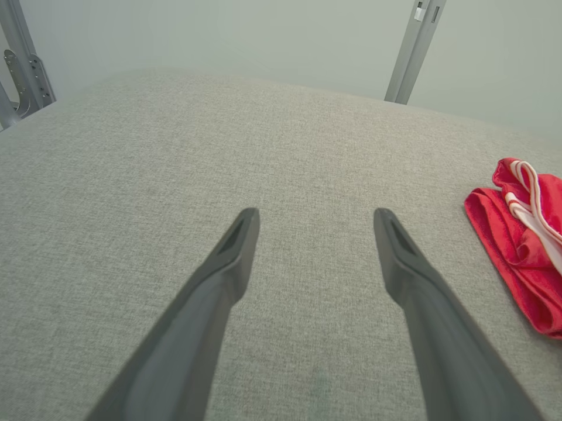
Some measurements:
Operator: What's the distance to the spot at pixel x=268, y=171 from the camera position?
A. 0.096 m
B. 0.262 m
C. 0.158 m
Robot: B
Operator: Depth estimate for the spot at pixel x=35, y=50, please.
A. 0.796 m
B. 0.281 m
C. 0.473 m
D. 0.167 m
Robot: A
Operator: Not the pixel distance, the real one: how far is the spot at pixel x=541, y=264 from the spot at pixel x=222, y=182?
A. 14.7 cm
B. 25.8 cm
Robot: B
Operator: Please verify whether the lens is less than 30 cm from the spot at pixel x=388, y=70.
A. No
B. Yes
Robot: A
